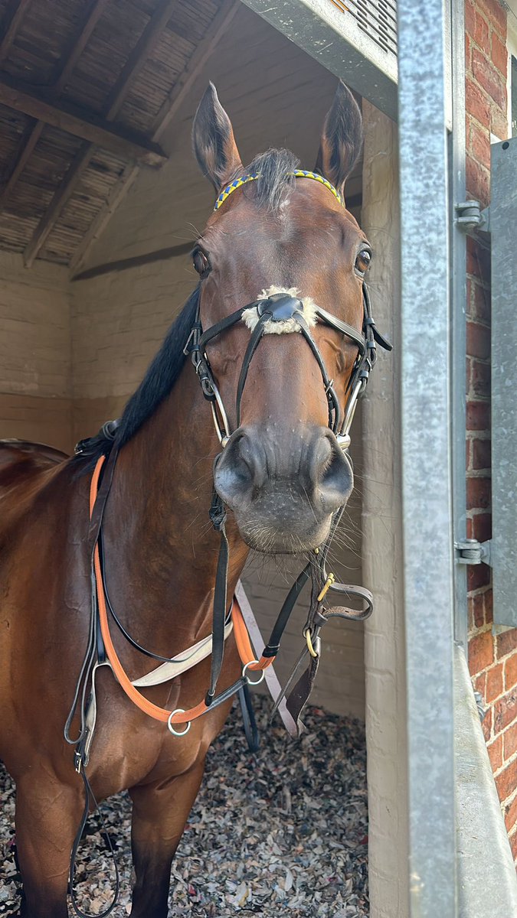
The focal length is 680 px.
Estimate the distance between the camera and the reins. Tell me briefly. It's 109.2 centimeters away.
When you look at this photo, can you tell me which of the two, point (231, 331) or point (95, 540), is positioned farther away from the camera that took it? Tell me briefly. Point (95, 540), by depth.
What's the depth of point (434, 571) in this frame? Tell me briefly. Somewhere near 54.8 centimeters.
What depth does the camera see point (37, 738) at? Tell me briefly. I'd estimate 116.6 centimeters.
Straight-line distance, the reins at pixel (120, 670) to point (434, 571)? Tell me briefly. ~69.8 centimeters
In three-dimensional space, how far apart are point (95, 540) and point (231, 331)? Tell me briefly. 47.4 centimeters
